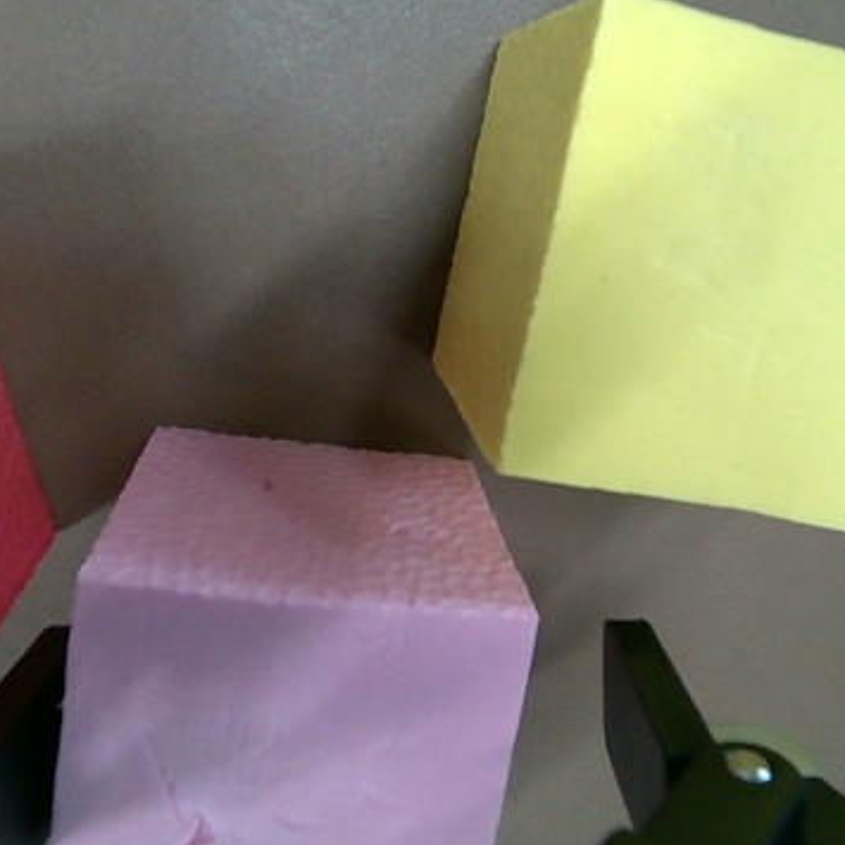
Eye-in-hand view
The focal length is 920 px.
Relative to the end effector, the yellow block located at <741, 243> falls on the right.
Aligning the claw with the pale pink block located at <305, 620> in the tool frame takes zero inches left and one inch up.
